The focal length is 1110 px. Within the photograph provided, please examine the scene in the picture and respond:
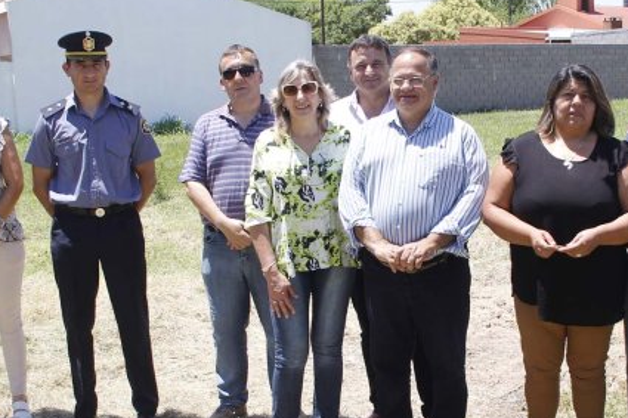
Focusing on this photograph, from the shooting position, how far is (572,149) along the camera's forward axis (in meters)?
4.57

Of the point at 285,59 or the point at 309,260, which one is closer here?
the point at 309,260

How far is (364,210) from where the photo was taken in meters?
4.78

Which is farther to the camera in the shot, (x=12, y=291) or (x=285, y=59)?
(x=285, y=59)

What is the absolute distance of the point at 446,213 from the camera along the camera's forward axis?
15.4 feet

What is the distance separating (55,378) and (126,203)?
1.81m

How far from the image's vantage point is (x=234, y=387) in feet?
19.9

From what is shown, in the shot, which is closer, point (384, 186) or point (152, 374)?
point (384, 186)

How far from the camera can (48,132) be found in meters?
5.72

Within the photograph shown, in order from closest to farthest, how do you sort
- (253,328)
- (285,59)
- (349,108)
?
(349,108)
(253,328)
(285,59)

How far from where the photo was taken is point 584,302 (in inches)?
179

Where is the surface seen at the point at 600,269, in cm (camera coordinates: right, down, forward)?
(119, 25, 452)

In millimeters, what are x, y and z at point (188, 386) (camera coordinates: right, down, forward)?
(-761, 1081, 6803)

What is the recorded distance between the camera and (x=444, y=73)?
2941 cm

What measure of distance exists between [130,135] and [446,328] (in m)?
2.03

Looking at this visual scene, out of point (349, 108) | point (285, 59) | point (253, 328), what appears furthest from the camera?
point (285, 59)

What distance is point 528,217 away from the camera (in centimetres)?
459

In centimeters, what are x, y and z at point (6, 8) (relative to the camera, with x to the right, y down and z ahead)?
(-668, -438, 2517)

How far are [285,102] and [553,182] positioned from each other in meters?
1.27

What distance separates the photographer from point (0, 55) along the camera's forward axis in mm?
26352

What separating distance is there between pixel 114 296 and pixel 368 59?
1831mm

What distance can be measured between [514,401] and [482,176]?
199cm

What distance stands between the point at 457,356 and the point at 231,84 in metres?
1.83
